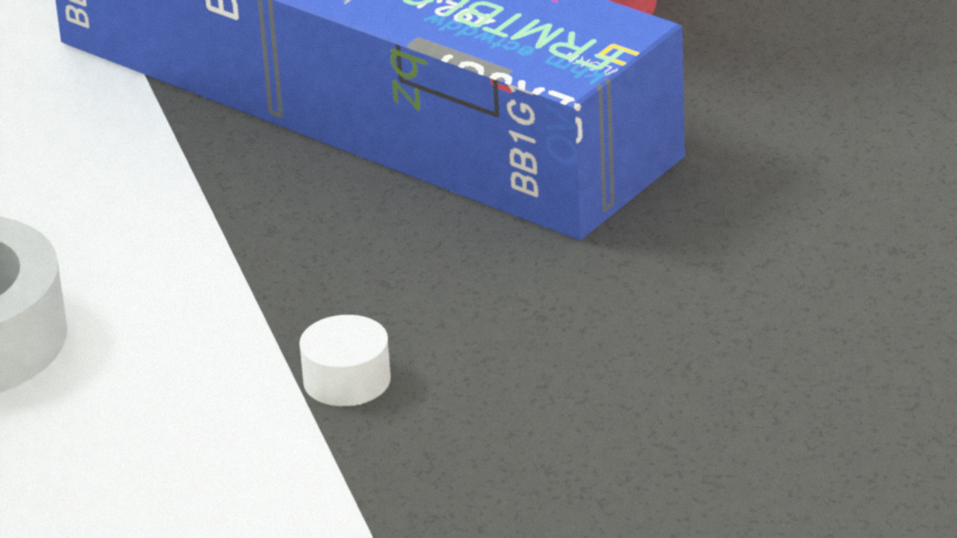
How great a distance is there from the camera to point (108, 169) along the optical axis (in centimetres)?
90.5

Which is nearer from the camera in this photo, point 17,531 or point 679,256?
point 17,531

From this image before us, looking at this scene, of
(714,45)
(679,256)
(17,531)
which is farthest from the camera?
(714,45)

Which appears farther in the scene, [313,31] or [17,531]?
[313,31]

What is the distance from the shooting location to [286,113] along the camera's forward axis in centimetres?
91.2

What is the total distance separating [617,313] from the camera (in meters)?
0.843

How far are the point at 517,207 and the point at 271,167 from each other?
68mm

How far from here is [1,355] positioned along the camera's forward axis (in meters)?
0.824

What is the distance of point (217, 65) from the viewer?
0.920 m

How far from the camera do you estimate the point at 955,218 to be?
0.868m

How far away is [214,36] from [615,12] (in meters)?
0.107

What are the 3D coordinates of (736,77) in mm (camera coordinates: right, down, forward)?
(67, -50, 926)

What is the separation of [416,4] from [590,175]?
0.214ft

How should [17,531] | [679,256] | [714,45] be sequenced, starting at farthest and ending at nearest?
1. [714,45]
2. [679,256]
3. [17,531]

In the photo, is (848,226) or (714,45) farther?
(714,45)

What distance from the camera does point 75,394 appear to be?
82.7 cm

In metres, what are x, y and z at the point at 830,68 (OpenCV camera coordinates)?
(0.091, -0.052, 0.928)

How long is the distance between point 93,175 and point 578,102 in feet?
0.439

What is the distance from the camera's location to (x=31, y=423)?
81.9 centimetres

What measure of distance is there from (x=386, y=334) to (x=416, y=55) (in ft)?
0.275

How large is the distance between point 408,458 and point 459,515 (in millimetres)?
24

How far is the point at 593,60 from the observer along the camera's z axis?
86.1cm

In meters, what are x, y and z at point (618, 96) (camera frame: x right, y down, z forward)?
(0.034, -0.041, 0.860)
